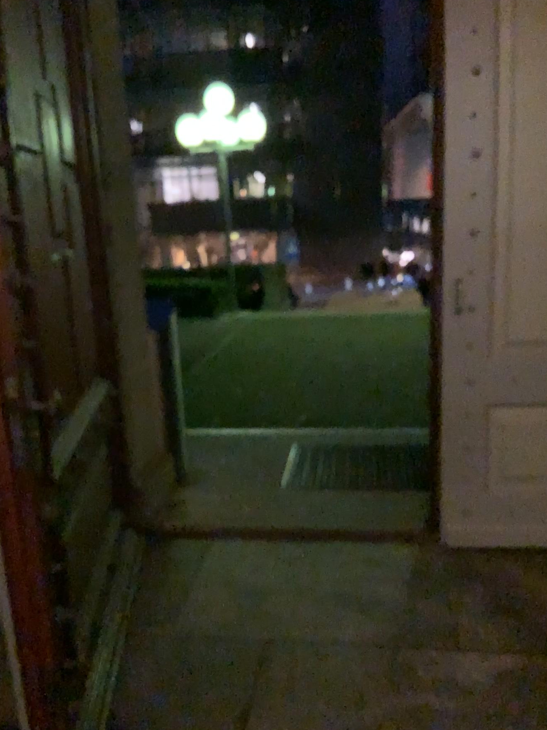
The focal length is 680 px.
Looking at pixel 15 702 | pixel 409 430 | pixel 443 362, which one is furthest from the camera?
pixel 409 430

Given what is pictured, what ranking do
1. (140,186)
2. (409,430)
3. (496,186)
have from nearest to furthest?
(496,186) → (140,186) → (409,430)

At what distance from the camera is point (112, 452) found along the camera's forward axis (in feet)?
10.5

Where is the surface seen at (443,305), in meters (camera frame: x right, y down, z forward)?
(0.71, -0.25, 2.85)

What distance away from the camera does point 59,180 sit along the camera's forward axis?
204 cm

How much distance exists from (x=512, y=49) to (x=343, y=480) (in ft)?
7.36

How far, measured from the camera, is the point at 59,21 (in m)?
2.42

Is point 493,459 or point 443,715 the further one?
point 493,459

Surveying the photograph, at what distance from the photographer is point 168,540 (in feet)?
10.4

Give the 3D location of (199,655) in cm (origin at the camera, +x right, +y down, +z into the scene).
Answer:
(-25, 101, 235)

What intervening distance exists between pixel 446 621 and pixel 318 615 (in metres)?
0.47

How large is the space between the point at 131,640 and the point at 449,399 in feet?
5.21

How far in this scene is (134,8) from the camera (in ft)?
10.6

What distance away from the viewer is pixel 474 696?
212 cm

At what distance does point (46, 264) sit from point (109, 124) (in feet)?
4.64

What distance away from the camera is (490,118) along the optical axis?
264 centimetres

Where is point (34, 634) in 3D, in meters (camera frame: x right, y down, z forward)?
(-0.61, 0.69, 1.74)

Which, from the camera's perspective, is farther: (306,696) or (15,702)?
(306,696)

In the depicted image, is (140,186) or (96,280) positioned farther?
(140,186)

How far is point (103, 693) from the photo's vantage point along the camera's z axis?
7.06 ft

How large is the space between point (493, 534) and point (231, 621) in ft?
4.02

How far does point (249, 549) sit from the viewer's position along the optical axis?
10.1 ft

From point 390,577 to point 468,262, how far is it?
1325 mm
